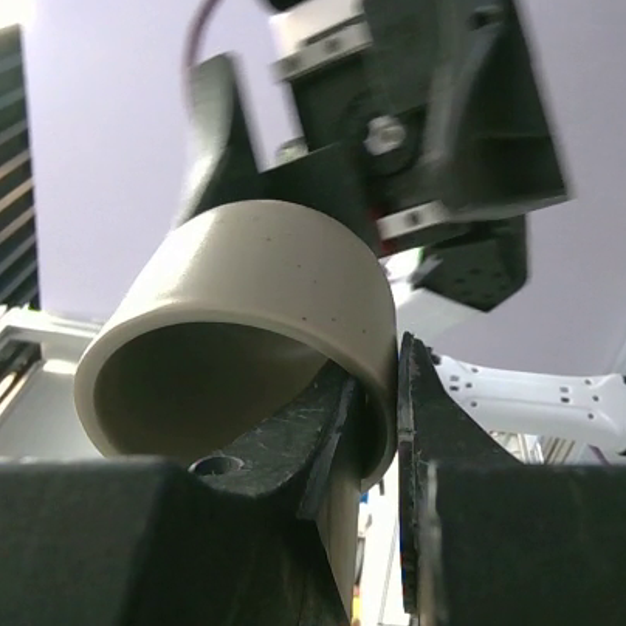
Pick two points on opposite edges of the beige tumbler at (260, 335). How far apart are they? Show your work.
True span ≈ 5.6 cm
Endpoints: (110, 318), (396, 352)
Span in pixels = √((396 - 110)² + (352 - 318)²) = 288 px
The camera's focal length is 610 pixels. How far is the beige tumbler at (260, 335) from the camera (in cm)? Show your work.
Distance = focal length · true span / span in pixels = 610 · 5.6 / 288 = 11.9 cm
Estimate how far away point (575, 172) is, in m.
0.78
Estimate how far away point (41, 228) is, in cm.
83.9
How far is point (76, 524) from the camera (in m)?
0.03
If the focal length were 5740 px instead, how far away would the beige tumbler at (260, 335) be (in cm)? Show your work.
Distance = focal length · true span / span in pixels = 5740 · 5.6 / 288 = 111.6 cm
